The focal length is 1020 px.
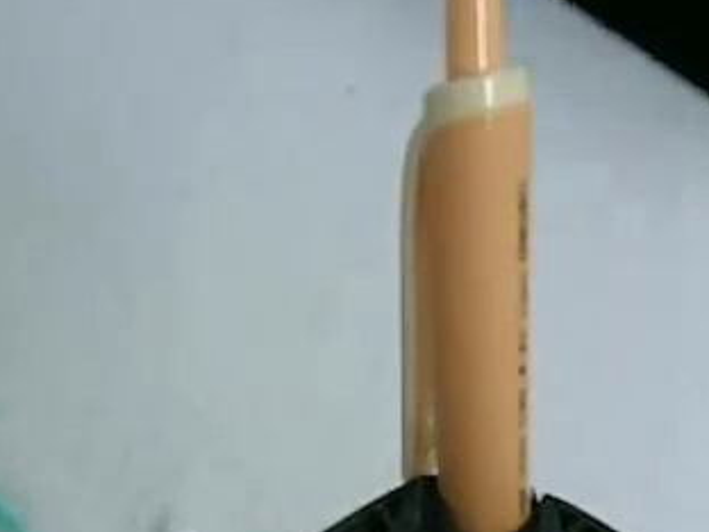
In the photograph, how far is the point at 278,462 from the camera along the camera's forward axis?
37.4 centimetres

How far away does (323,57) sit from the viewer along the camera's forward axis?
1.465ft

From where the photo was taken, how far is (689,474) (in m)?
0.40

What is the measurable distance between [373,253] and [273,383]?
6.7cm

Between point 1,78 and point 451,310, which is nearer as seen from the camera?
point 451,310

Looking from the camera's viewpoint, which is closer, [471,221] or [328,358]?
[471,221]

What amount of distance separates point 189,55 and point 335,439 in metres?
0.17

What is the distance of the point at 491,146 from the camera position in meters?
0.12

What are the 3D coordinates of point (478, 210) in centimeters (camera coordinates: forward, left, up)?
(11.9, -1.4, 0.7)

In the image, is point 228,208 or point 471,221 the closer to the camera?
point 471,221

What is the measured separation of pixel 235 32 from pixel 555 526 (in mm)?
355

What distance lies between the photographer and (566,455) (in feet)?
1.29

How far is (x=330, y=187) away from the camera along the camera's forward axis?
424mm

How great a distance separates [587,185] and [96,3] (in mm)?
212

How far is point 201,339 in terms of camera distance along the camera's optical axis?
390 mm

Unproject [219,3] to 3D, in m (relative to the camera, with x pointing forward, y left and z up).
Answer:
(0.448, 0.054, 0.107)

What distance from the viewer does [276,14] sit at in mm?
451

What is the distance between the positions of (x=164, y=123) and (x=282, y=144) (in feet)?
0.15

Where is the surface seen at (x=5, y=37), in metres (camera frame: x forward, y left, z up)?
(0.426, 0.130, 0.085)

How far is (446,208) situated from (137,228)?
29.8 centimetres

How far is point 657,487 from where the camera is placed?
15.52 inches
